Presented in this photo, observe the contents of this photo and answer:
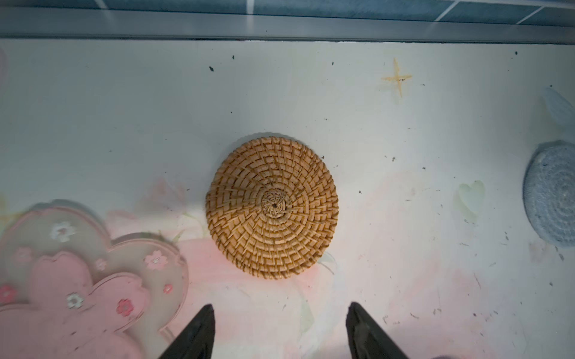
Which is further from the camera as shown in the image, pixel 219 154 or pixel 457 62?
pixel 457 62

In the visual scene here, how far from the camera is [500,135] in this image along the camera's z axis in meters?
0.222

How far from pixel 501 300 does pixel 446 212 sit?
11.1cm

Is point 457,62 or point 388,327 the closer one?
point 388,327

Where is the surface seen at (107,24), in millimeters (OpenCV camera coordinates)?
(-140, -128, 164)

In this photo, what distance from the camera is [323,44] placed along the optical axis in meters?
0.184

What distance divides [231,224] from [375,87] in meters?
0.178

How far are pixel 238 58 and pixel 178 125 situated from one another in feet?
0.238

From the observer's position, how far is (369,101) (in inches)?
7.51

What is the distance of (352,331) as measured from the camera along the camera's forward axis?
0.277 feet

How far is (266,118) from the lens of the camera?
0.170 meters

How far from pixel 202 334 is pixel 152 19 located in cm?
22.1

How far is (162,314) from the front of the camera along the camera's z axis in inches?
5.83

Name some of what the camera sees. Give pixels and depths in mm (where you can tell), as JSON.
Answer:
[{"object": "pale blue knit round coaster", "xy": [550, 199]}, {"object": "pink flower-shaped coaster", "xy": [78, 280], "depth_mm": 139}]

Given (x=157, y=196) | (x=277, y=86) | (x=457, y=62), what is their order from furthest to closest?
(x=457, y=62)
(x=277, y=86)
(x=157, y=196)

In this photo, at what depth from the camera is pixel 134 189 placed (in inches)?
5.83

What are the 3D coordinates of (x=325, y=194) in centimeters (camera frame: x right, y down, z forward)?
(3.8, 0.1, 17.4)

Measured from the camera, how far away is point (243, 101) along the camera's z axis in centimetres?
16.7
